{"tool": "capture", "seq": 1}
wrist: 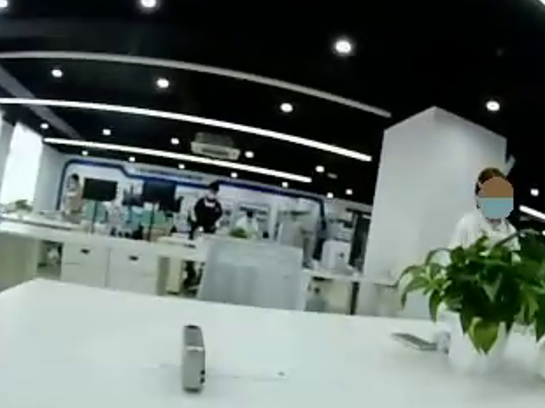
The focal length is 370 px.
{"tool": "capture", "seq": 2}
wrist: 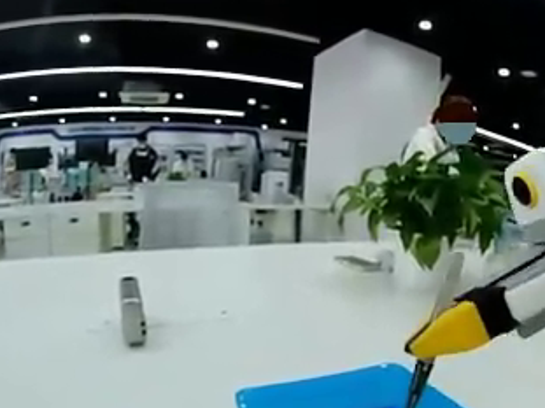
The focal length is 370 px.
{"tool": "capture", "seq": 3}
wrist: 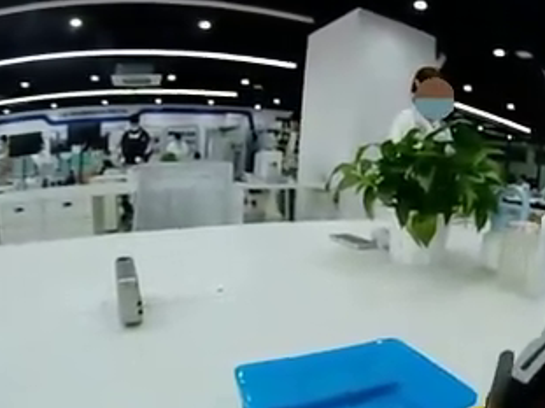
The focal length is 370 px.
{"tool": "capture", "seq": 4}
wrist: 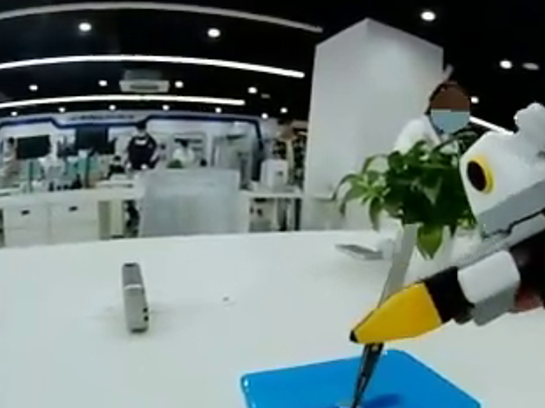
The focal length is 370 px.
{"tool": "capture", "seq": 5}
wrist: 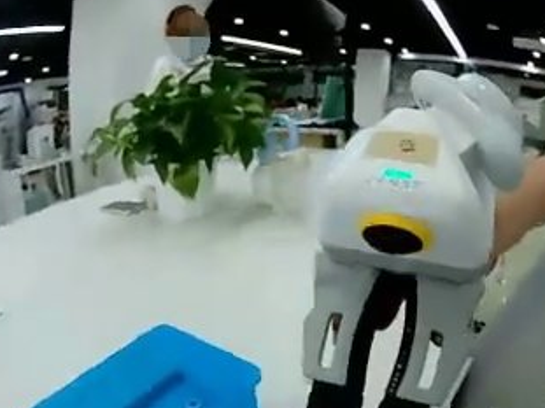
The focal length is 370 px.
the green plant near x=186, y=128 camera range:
2 ft
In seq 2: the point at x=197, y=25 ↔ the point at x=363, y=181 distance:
12 ft
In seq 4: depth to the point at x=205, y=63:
16 ft
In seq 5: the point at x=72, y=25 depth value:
10 ft
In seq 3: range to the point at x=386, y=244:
3 ft
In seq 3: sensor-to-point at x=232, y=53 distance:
15 ft
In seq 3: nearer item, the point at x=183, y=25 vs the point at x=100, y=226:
the point at x=100, y=226
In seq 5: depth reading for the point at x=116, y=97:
9 ft
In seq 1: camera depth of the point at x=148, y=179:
18 ft
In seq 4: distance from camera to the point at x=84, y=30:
12 ft
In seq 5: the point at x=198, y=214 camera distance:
3 ft
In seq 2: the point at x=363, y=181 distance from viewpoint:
3 ft
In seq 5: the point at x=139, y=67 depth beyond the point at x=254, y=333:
8 ft
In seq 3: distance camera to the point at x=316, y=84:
12 ft
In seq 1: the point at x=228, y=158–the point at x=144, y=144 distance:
5 ft
